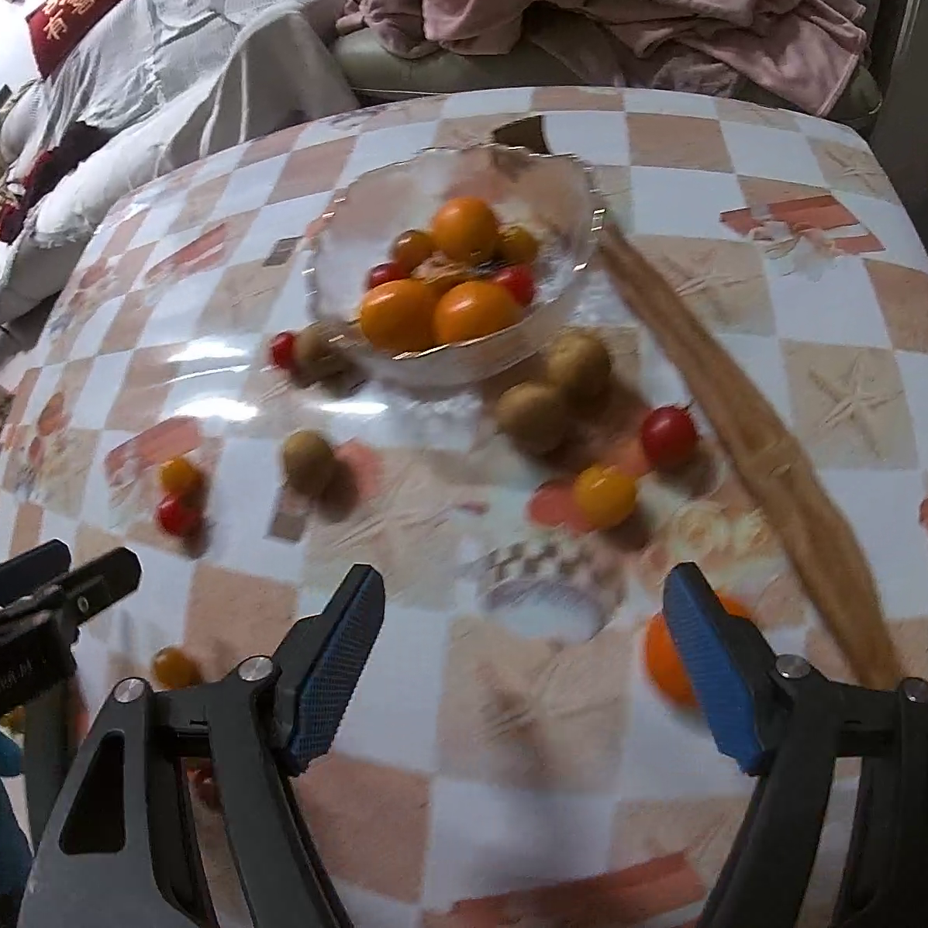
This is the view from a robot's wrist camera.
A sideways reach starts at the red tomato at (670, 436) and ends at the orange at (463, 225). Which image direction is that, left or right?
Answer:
left
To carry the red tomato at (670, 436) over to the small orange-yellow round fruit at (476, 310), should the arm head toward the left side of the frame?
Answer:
yes
